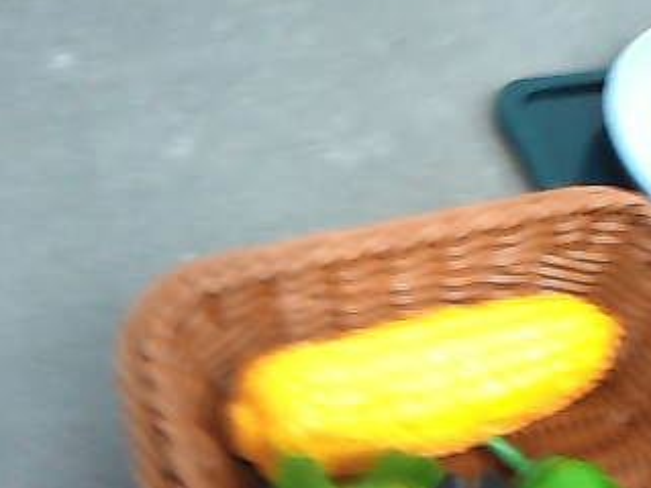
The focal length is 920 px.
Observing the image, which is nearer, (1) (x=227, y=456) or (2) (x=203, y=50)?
(1) (x=227, y=456)

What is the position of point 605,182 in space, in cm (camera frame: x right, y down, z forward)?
(13.1, -2.9, 42.6)

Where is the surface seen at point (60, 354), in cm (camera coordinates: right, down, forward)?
(-9.6, 4.1, 36.1)

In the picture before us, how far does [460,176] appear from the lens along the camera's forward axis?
43.0cm

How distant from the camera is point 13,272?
15.21 inches

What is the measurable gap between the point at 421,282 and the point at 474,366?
47 millimetres

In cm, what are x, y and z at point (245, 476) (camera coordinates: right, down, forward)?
(-2.4, 7.0, 28.7)

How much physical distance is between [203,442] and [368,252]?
83 millimetres

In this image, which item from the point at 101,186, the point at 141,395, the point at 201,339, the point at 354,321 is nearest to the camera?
the point at 141,395

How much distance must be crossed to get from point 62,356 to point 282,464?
140 millimetres

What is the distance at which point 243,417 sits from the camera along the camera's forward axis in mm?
280

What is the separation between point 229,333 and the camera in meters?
0.307

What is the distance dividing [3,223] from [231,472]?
17.8 centimetres

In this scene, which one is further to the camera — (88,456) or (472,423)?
(88,456)

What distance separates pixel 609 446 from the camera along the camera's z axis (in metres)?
0.323

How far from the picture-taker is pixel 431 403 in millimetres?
281

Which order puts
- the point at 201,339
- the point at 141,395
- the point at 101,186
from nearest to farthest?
the point at 141,395, the point at 201,339, the point at 101,186

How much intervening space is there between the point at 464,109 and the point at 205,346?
0.218m

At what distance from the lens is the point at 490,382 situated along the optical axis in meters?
0.288

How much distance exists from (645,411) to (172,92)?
0.268m

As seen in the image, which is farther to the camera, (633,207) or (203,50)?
(203,50)

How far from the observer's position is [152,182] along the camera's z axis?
42.2 centimetres

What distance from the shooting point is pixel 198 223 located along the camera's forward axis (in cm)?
40.6
